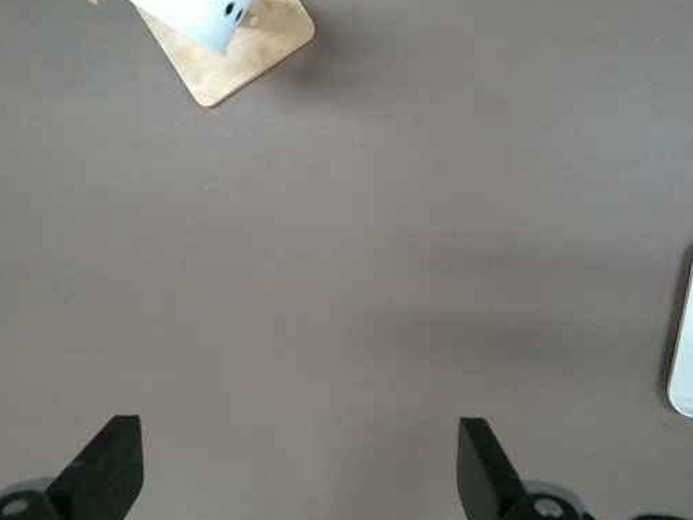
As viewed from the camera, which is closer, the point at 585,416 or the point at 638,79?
the point at 638,79

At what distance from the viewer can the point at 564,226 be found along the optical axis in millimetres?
629

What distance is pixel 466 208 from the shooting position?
24.80 inches

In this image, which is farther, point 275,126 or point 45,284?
point 45,284

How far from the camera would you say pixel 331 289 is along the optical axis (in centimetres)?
65.2

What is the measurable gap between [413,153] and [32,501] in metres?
0.561

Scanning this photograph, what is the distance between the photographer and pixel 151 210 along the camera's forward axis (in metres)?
0.645

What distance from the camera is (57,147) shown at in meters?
0.636

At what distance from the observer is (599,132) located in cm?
61.0

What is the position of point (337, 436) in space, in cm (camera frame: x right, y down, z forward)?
(-1.2, 22.2, 68.4)

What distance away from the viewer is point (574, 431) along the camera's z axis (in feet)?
2.199

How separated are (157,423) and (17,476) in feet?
0.699

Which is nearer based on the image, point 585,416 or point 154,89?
point 154,89

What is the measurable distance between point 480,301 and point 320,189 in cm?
23.2

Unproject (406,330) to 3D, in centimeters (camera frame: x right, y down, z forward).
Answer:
(7.3, 8.5, 65.7)

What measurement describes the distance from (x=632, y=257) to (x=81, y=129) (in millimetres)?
671

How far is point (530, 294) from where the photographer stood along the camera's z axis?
644 millimetres

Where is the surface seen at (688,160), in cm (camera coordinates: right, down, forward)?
(38.8, -11.4, 61.1)

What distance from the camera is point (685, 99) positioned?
60.0 cm

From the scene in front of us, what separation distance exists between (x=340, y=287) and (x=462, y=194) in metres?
0.181

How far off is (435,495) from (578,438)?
191 millimetres
